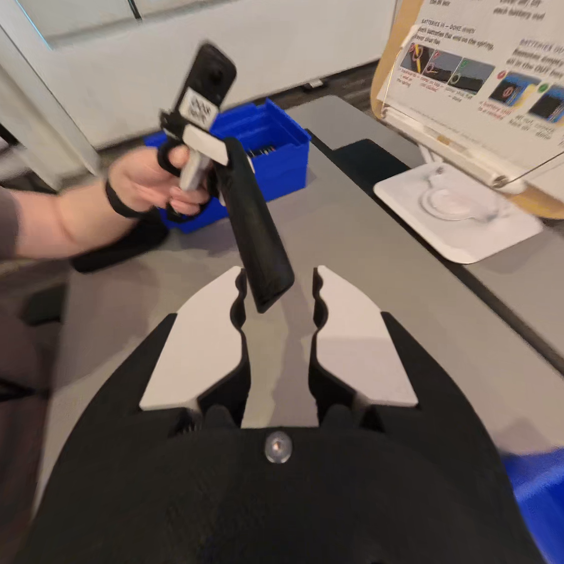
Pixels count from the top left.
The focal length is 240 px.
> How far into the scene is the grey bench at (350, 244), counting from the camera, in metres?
Around 0.398 metres.
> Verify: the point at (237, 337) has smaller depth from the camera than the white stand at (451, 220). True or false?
True
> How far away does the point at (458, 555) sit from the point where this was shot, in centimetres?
Estimated at 3.7 centimetres.
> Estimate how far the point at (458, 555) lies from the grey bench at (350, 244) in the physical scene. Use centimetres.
Close to 38.6 centimetres.
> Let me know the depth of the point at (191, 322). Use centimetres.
It's roughly 8.9 centimetres from the lens.
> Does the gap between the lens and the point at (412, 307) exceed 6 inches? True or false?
True
